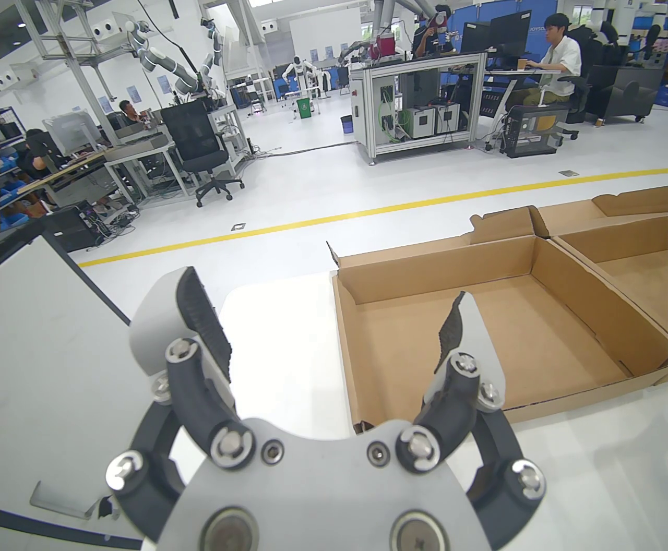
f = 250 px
For the log: distance between point [86, 241] and point [505, 24]? Use a full sentence. Answer: The real-world distance between point [86, 241] and point [505, 24] is approximately 4.73 m.
Report the depth value at point [129, 36]. Use a full sentence. Answer: The z-distance from the camera to point [129, 36] is 2.40 m.
How far is point [505, 24] from me, looking through this camera? Use a full sentence. Answer: From the viewpoint of this photo, point [505, 24] is 2.04 m away.
